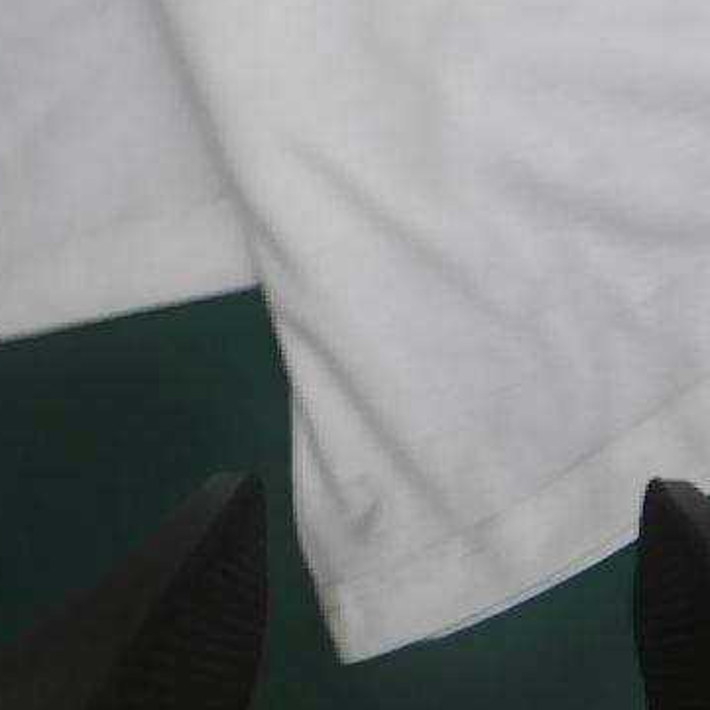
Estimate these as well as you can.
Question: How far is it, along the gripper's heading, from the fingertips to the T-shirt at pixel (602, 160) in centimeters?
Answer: about 16.5 cm

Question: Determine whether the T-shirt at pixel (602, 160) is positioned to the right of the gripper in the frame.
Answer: yes

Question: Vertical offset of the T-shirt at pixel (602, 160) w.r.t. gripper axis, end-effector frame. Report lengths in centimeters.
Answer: 1.1 cm up

